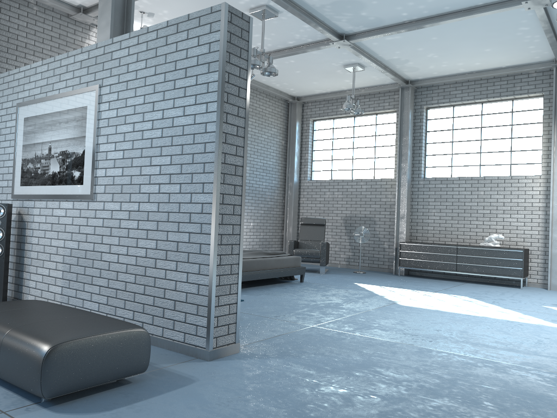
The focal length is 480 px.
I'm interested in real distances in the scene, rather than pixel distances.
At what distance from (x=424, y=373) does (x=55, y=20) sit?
22.5ft

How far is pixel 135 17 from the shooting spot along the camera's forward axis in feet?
24.2

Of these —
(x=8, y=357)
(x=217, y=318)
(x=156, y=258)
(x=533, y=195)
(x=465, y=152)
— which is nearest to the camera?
(x=8, y=357)

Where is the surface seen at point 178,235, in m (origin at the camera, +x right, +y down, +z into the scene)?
(-0.74, 0.19, 3.56)

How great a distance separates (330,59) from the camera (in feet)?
29.0

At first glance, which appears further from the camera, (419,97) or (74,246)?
(419,97)

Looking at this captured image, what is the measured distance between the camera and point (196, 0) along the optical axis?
6712mm

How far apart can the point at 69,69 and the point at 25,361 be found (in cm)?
305

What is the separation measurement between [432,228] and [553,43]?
394cm

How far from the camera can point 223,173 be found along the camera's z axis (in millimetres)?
3408

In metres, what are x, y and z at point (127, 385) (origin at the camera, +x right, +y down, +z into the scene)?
(-0.87, 1.01, 2.78)

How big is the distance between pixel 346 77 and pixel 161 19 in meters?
4.04

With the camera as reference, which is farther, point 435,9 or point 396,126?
point 396,126

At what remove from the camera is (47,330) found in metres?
2.58

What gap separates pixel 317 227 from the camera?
1016cm

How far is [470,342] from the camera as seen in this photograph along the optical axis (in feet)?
13.7

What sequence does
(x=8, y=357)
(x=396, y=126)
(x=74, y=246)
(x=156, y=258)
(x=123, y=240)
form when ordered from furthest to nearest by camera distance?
(x=396, y=126) > (x=74, y=246) > (x=123, y=240) > (x=156, y=258) > (x=8, y=357)

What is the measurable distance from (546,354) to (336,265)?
7.17 meters

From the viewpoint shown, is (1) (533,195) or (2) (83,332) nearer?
(2) (83,332)

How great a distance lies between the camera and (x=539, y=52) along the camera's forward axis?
26.6 ft

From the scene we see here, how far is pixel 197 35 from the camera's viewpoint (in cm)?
354

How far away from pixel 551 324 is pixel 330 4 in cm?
485

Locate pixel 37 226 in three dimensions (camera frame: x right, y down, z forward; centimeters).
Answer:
(-238, 17, 477)
